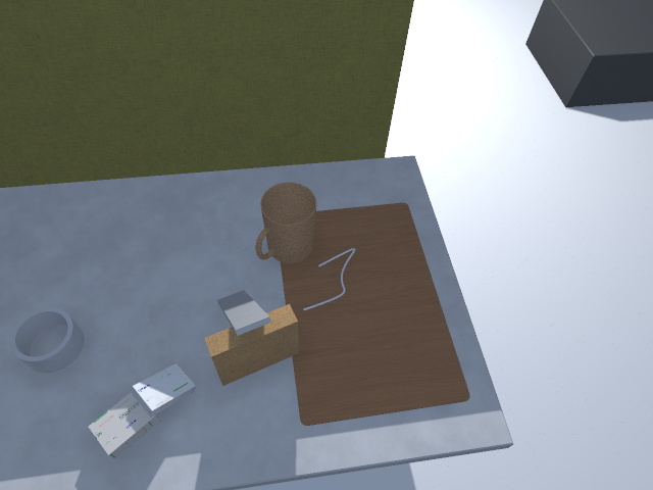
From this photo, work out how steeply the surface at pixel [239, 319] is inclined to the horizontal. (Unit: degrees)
48 deg

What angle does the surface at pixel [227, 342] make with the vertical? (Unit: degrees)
90 deg

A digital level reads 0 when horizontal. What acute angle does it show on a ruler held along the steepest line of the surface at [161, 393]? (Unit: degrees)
25 deg

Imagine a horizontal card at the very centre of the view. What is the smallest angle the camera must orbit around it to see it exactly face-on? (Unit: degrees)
35 deg

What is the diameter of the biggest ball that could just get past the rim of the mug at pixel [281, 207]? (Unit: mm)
90 mm

